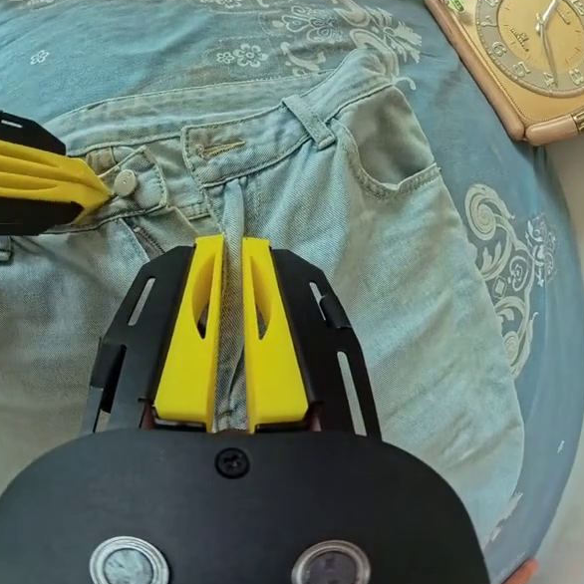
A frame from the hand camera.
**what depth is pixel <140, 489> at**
4 cm

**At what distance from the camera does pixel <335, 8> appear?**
24 cm

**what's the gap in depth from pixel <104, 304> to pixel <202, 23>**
4 cm

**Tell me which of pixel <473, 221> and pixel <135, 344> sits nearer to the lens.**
pixel <135, 344>

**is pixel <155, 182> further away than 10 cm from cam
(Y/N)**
Y

